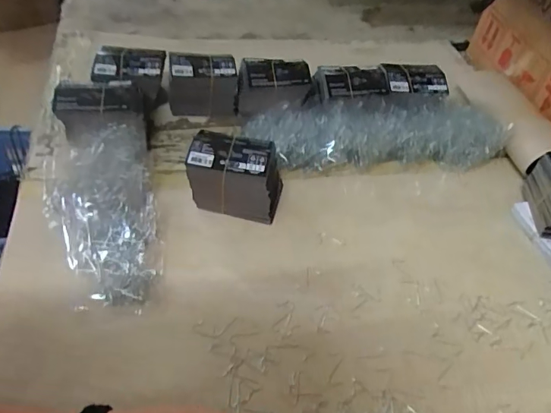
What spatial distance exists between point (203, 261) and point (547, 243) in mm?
436

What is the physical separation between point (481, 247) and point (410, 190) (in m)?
0.125

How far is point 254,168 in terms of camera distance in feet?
1.793

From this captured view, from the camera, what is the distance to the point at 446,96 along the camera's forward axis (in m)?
0.707

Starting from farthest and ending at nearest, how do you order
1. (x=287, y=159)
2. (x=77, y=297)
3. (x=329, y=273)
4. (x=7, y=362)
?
(x=287, y=159), (x=329, y=273), (x=77, y=297), (x=7, y=362)

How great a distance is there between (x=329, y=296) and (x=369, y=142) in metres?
0.250

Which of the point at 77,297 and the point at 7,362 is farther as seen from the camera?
the point at 77,297

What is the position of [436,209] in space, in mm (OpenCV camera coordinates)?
(221, 5, 628)

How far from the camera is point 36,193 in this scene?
1.906 ft

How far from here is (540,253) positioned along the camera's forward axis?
586 millimetres

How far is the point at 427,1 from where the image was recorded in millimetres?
1117

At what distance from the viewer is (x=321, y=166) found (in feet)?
2.088

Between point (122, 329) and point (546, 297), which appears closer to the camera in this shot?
point (122, 329)

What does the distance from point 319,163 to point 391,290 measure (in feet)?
0.659

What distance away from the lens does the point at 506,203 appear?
63.7 cm

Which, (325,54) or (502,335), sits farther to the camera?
(325,54)

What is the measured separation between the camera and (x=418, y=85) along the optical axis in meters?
0.720

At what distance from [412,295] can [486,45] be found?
61.5 cm

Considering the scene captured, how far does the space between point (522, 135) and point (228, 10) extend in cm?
62.2

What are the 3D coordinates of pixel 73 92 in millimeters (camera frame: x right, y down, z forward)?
(-266, -151, 603)

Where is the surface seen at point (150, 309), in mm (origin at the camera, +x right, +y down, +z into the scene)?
(-133, 110, 487)

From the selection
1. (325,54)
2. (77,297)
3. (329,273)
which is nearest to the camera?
(77,297)

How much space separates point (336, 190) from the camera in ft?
2.091
